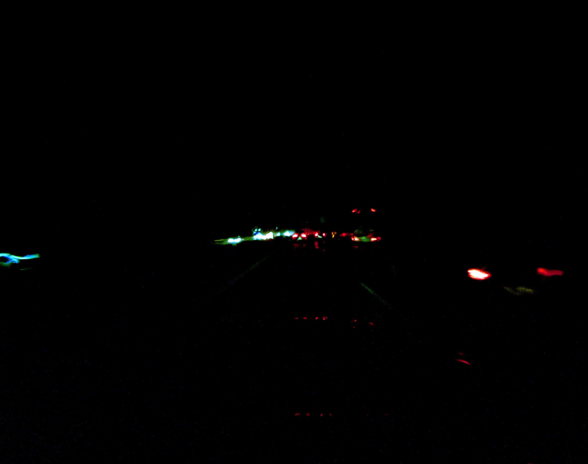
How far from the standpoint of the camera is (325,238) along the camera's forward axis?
130ft

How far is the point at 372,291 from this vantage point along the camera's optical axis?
566 cm

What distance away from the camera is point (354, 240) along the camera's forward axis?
2508 centimetres

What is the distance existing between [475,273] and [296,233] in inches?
1045

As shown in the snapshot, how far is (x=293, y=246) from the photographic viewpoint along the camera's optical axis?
97.8ft

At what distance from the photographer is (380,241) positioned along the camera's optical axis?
81.1ft

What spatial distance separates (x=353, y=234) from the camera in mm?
25193

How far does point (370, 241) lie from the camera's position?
82.0 ft

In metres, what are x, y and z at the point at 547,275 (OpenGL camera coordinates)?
(3.24, -0.58, -2.86)

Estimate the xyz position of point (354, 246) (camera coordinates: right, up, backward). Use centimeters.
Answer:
(637, -181, -2501)

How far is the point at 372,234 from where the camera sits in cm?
2499

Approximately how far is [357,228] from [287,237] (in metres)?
9.62

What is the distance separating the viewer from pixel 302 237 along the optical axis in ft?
97.9

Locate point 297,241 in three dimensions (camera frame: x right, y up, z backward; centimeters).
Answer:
(-4, -140, -2992)

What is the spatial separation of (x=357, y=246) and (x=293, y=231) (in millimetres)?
9172
